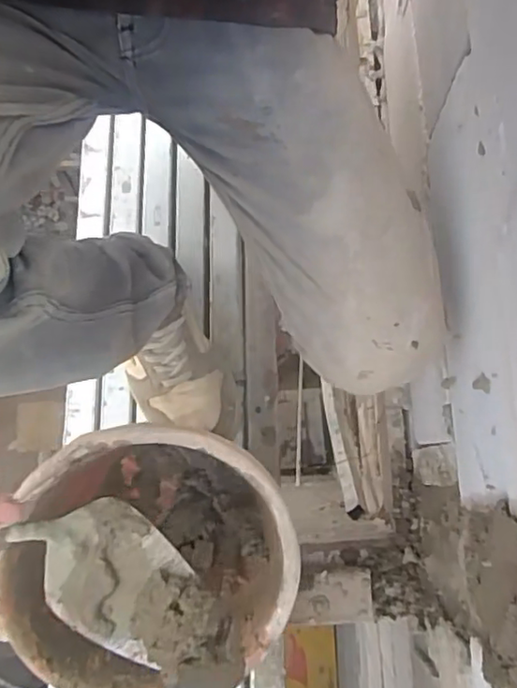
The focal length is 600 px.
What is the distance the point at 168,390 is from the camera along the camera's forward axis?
0.666 m

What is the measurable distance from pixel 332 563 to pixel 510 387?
1.485ft

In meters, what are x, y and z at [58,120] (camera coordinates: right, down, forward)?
(-0.134, -0.151, 0.403)

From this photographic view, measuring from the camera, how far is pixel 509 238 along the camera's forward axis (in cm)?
37.4

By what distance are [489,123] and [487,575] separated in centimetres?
34.3

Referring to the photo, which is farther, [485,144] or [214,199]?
[214,199]

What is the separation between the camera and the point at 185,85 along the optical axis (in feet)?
1.442

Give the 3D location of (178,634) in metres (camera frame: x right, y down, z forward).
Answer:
(-0.049, 0.180, 0.397)

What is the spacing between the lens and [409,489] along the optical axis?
0.771 meters

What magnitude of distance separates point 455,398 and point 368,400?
0.722m

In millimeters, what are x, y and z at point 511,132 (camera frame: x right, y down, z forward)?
(157, -131, 356)

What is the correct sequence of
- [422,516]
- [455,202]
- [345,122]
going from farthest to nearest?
[422,516], [455,202], [345,122]

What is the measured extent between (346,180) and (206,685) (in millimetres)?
350

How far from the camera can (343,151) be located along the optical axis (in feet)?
1.473

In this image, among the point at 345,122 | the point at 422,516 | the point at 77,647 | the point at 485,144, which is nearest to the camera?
the point at 485,144

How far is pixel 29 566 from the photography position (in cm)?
55.2

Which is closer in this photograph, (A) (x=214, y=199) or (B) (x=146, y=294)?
(B) (x=146, y=294)

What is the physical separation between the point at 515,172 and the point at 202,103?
232mm

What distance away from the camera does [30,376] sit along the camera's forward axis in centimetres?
39.9

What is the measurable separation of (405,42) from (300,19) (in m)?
0.324

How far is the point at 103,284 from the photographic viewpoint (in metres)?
0.544

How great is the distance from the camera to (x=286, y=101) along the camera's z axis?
44.2 cm

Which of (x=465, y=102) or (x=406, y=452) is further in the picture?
(x=406, y=452)
